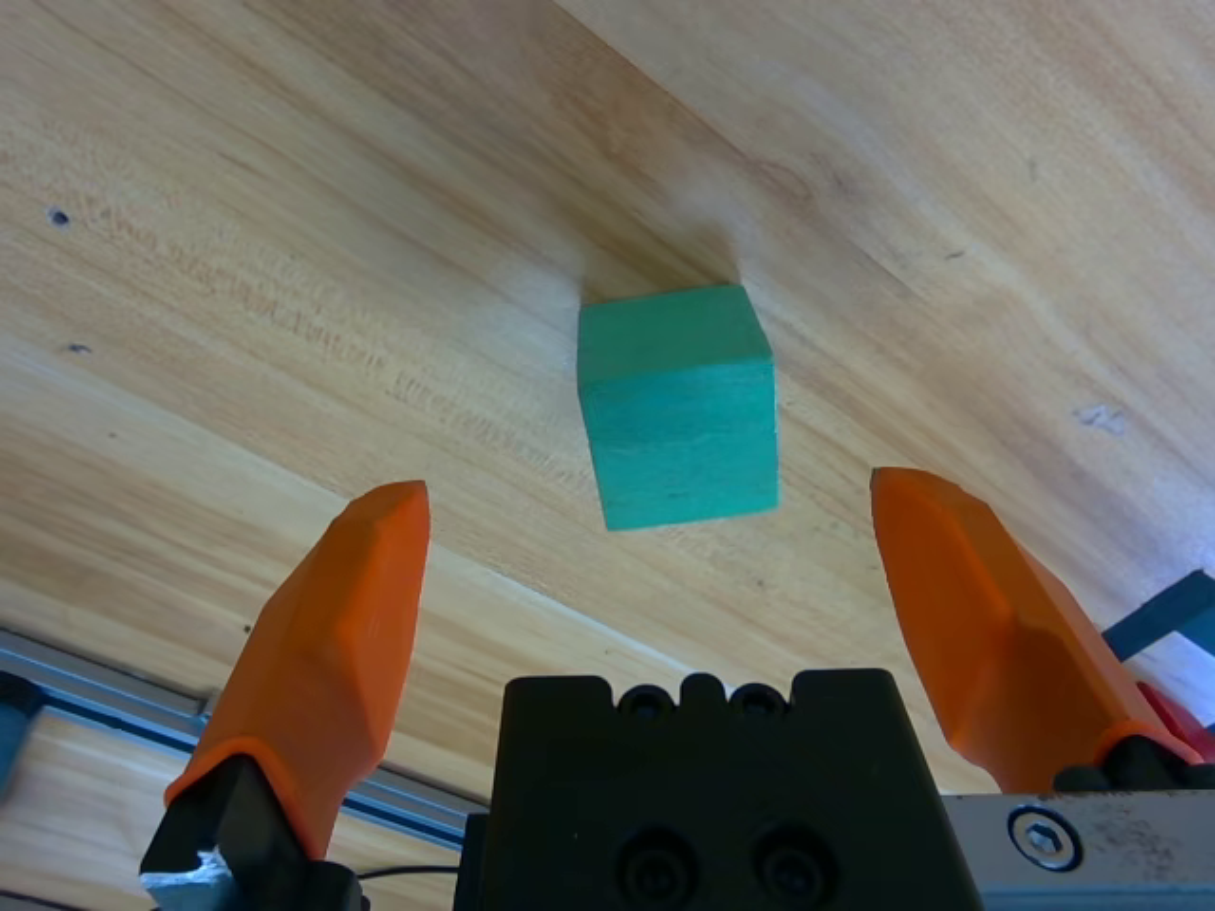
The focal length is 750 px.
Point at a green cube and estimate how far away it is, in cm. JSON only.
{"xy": [678, 407], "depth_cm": 15.5}
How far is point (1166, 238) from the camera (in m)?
0.177
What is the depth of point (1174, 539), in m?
0.232
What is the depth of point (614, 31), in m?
0.151
